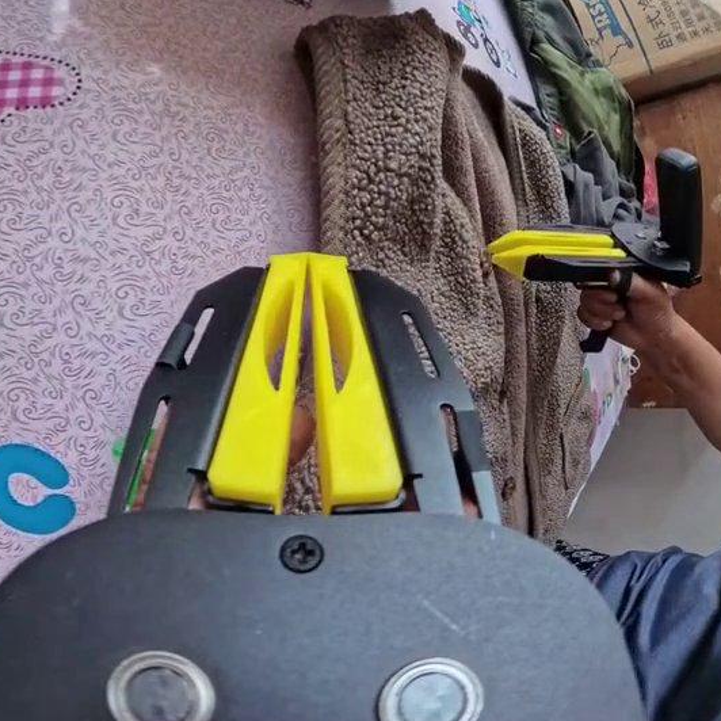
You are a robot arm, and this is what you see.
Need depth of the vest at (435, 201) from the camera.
27.7 cm or so.
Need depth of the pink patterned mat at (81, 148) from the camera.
14.0 cm or so.
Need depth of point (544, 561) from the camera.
5.9 cm or so.
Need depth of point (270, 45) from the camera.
21.5 cm or so.
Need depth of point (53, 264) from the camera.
14.1 cm or so.
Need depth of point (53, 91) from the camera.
12.1 cm or so.
